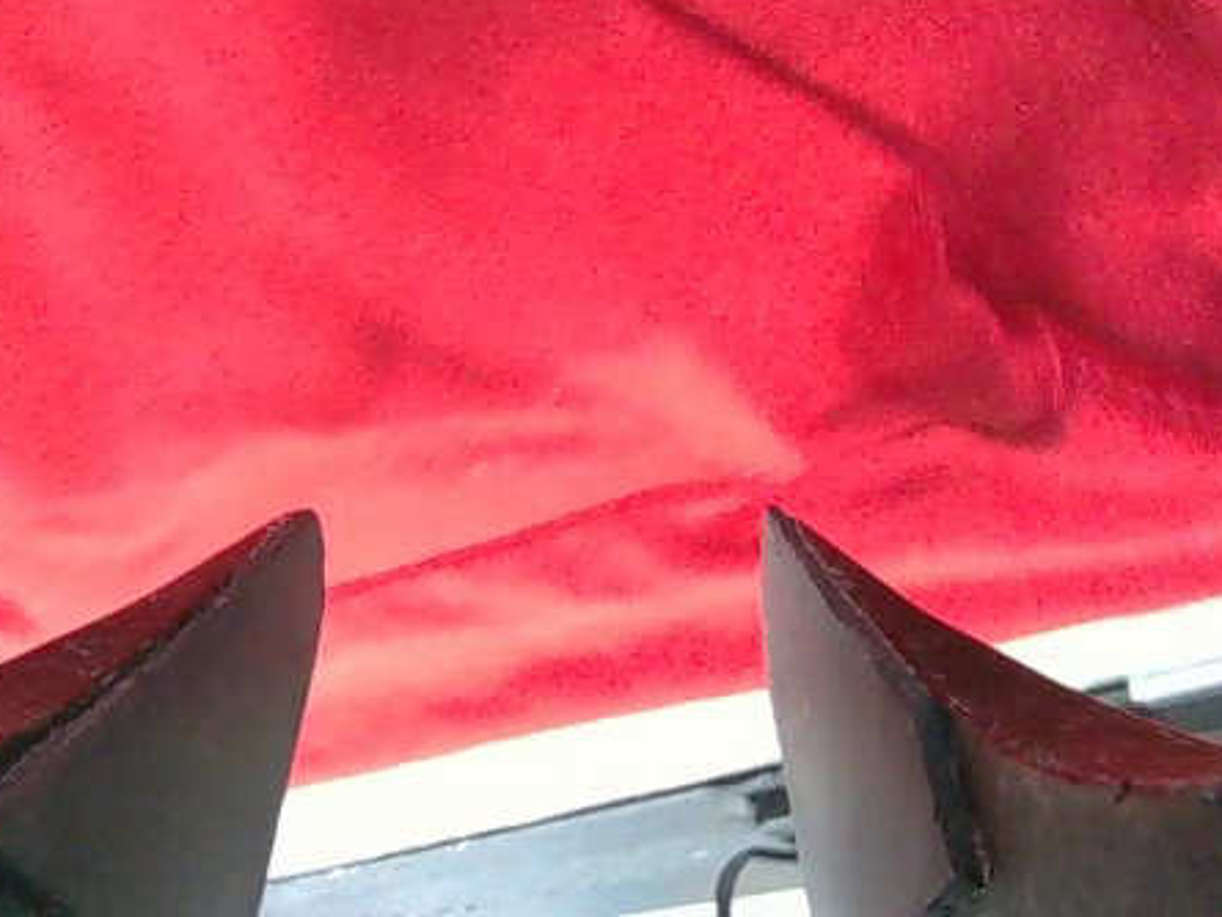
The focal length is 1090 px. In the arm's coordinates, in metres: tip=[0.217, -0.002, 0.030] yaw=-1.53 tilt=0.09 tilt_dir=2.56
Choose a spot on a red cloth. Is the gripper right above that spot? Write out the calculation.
Red cloth: pixel (532, 163)
Spot straight below the gripper: (548, 413)
Offset right in the picture ≈ 0.000 m
Offset up in the picture ≈ 0.047 m
Picture right, in the arm's axes = (cos(yaw), sin(yaw)) = (cos(-1.53), sin(-1.53)) = (0.041, -0.999)
Picture up, in the arm's axes = (-sin(yaw), cos(yaw)) = (0.999, 0.041)
Move = offset right * picture right + offset up * picture up = 0.000 * (0.041, -0.999) + 0.047 * (0.999, 0.041) = (0.047, 0.002) m
Goal = tip + move = (0.217, -0.002) + (0.047, 0.002) = (0.264, 0.000) m
Length of the move = sqrt(0.047^2 + 0.002^2) = 0.047 m
Lined up (within 0.02 m)? 0.047 >= 0.02, so no
